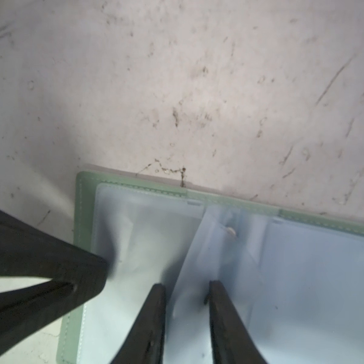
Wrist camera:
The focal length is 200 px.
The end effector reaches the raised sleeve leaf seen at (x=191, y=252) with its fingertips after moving 0.002 m to the right, 0.013 m up and 0.012 m forward.
